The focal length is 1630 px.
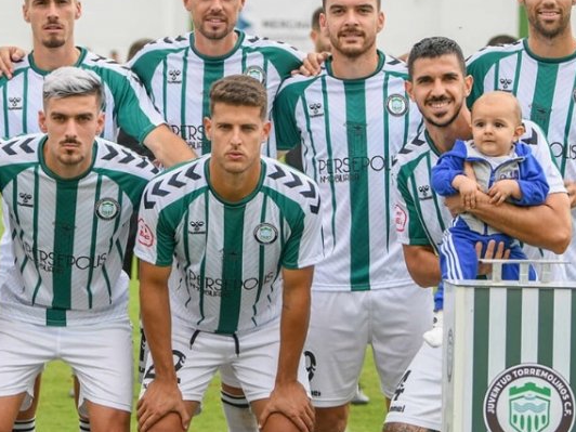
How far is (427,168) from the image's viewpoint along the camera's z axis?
6148 millimetres

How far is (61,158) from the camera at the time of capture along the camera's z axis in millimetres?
5749

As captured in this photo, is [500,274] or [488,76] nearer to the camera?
[500,274]

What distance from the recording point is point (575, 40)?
257 inches

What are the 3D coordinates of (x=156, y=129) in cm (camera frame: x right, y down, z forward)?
(-52, -34, 641)

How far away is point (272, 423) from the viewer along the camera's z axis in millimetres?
5902

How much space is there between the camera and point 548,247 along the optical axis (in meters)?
5.57

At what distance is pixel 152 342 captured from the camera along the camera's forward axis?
588 centimetres

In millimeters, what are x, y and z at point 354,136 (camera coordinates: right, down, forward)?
(268, -321, 6657)

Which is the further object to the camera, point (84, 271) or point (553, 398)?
point (84, 271)

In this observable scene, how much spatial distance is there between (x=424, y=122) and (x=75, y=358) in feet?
5.36

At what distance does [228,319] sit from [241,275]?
0.21m

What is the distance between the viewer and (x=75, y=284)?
19.8 feet

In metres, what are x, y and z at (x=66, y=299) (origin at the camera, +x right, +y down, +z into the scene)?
(-0.83, 0.31, 6.06)

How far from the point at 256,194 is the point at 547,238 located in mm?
1048

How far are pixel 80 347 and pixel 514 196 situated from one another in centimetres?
169

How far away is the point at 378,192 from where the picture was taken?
21.9 feet

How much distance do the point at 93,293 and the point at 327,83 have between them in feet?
4.45

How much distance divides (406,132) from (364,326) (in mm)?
804

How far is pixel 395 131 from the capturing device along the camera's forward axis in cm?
667
